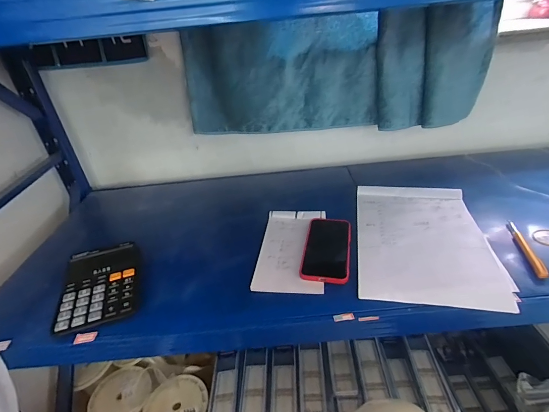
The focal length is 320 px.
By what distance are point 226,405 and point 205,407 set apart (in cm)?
6.1

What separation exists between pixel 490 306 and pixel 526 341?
476mm

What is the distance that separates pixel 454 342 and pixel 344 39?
2.858 feet

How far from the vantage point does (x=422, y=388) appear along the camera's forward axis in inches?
27.15

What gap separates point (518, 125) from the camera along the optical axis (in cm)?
112.3

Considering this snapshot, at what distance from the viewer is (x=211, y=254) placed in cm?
59.7

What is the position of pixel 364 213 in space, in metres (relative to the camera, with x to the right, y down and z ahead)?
(0.186, 0.015, 0.659)

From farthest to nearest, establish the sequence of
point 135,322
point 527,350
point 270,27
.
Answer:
1. point 527,350
2. point 270,27
3. point 135,322

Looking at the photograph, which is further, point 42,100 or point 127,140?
point 127,140

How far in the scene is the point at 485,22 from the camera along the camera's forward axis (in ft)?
2.38

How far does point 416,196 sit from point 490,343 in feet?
1.69

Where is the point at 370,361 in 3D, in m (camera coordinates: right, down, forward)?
(0.220, 0.354, 0.729)

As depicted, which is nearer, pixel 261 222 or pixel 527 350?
pixel 261 222

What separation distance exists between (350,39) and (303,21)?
117 mm

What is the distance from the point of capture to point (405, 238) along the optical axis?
23.25 inches

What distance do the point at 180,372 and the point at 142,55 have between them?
2.508 feet

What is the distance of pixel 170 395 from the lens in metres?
0.74

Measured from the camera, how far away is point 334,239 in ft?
3.01

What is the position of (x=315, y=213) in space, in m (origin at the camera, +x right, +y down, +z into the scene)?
(0.086, 0.015, 0.667)

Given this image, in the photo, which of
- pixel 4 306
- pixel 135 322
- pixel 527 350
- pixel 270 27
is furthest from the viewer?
pixel 527 350

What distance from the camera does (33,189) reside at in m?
0.76

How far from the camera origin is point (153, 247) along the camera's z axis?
0.63m

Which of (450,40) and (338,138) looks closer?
(450,40)
